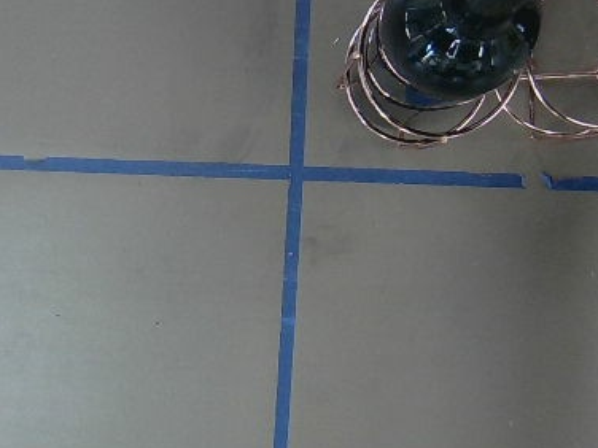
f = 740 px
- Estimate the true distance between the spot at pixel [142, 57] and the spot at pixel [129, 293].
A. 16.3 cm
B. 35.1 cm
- A. 16.3 cm
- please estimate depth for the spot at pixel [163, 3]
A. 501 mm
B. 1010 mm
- A. 501 mm
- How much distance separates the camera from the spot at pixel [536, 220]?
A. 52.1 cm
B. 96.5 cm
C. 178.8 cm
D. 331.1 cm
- A. 52.1 cm
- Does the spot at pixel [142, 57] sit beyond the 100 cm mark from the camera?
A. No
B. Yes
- A. No
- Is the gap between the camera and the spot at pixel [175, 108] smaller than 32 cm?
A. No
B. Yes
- A. No
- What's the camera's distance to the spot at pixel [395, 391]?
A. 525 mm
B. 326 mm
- A. 525 mm
